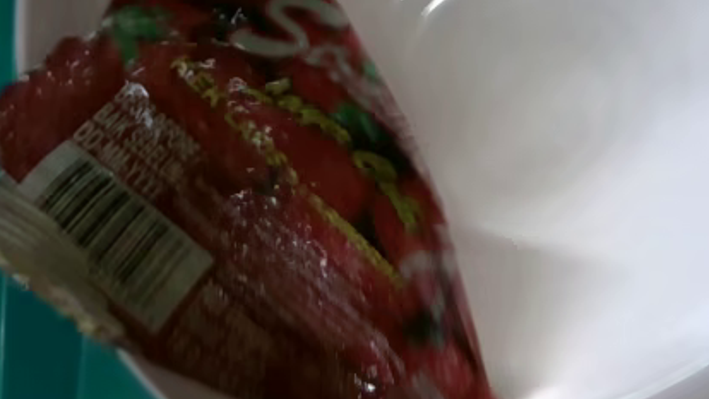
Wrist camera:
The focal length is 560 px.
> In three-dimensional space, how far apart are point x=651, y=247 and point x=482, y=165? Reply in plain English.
Roughly 1.8 inches.
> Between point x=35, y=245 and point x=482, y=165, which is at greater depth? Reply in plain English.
Point x=482, y=165, by depth.
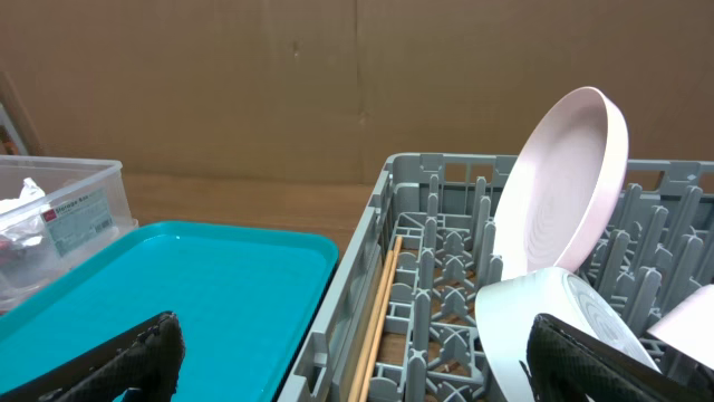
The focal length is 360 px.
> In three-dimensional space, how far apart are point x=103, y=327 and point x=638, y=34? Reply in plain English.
Roughly 27.8 inches.
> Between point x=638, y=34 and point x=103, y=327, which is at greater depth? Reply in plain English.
Point x=638, y=34, by depth.
